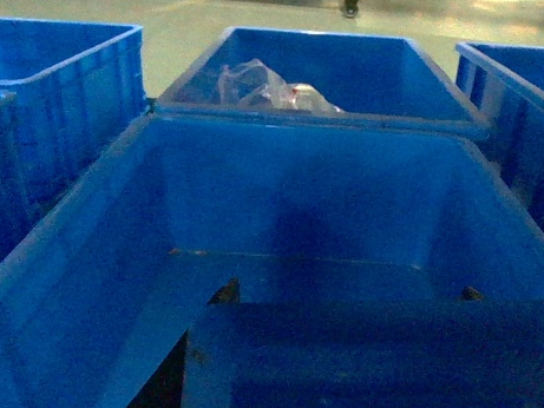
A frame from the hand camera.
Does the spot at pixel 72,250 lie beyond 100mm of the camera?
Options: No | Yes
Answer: Yes
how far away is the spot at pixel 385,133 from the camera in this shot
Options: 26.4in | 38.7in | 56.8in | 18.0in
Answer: 18.0in
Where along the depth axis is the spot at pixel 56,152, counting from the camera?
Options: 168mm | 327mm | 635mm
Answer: 635mm
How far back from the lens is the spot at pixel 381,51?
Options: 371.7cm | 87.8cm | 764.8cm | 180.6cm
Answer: 87.8cm
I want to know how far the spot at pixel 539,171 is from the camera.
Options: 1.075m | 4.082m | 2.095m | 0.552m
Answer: 0.552m
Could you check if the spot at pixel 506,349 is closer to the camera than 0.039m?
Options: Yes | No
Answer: No
